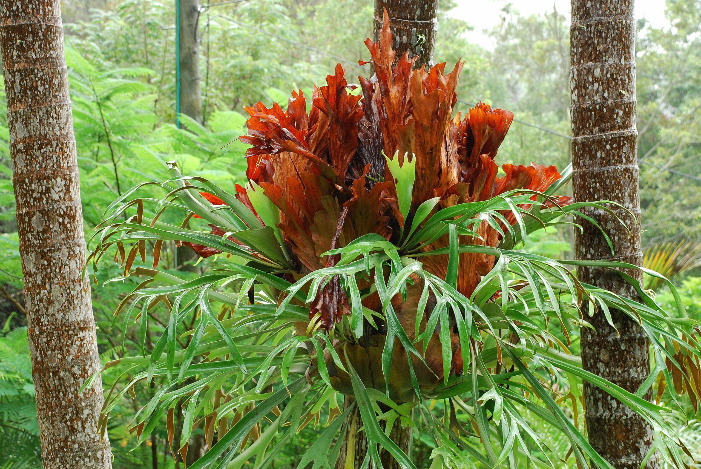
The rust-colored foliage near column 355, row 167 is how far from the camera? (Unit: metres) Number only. 1.94
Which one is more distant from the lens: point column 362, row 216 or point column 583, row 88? point column 583, row 88
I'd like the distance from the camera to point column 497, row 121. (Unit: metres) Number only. 1.91
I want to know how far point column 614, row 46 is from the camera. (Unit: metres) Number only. 2.13
